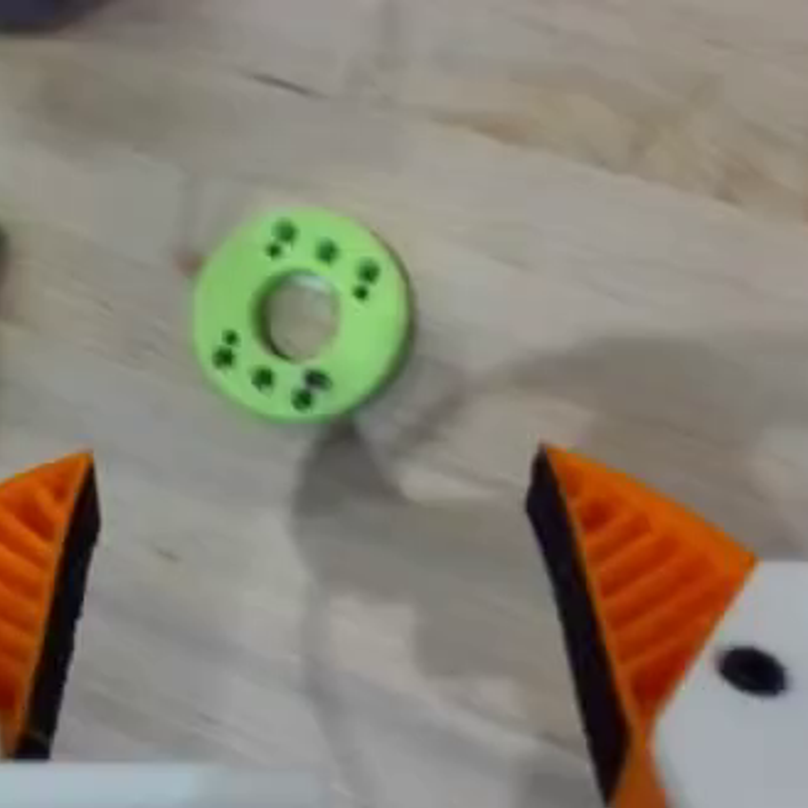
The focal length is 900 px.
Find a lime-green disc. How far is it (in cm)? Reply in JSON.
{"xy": [286, 245], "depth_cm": 36.5}
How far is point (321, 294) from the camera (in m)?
0.380
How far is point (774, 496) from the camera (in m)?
0.348
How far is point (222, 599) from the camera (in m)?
0.395
